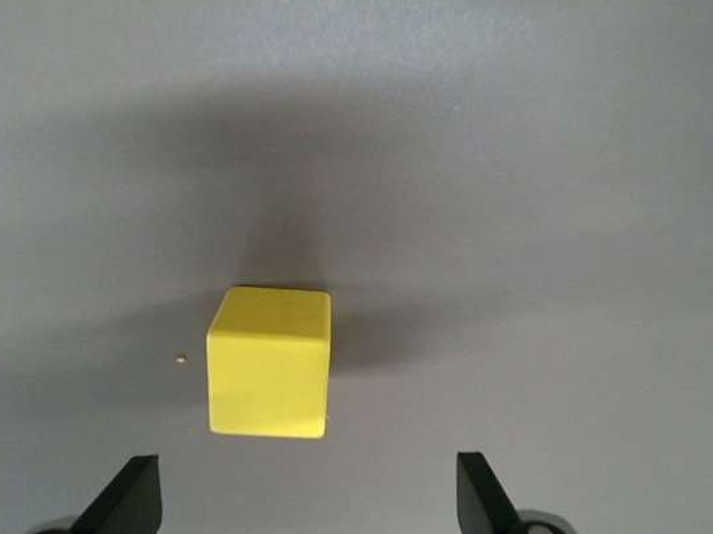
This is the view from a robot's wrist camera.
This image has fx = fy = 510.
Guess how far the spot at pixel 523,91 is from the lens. Approximately 21.8 cm
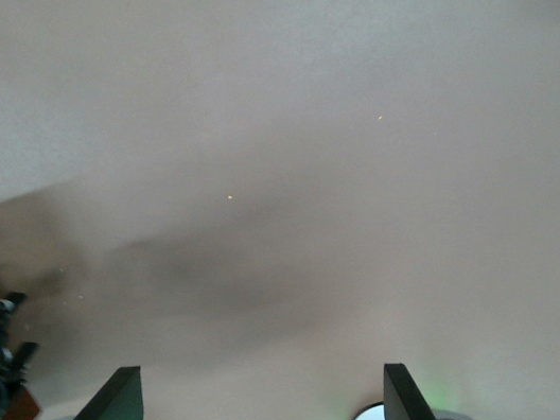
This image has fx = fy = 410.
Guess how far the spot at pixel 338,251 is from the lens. Approximately 64.5 cm
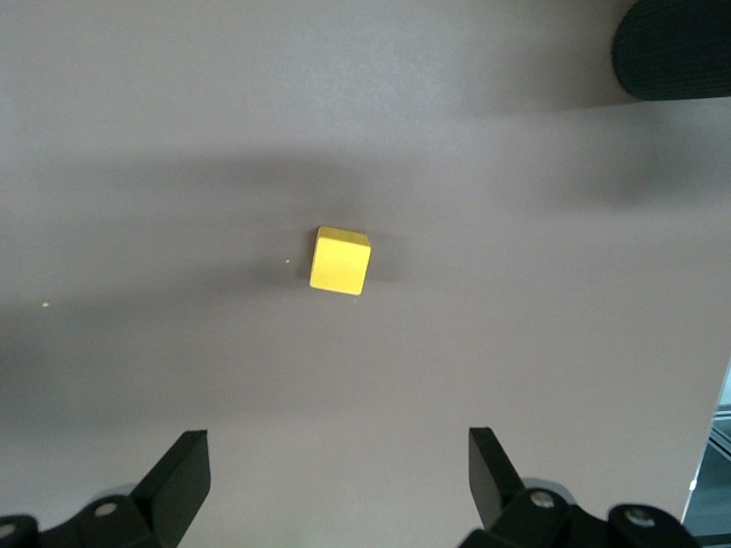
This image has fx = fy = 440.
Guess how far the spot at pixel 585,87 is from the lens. Approximately 42.3 cm
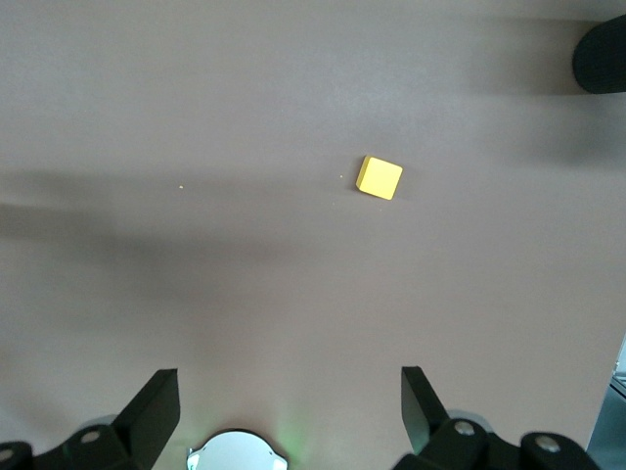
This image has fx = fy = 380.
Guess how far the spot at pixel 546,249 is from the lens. Approximately 62.0 cm
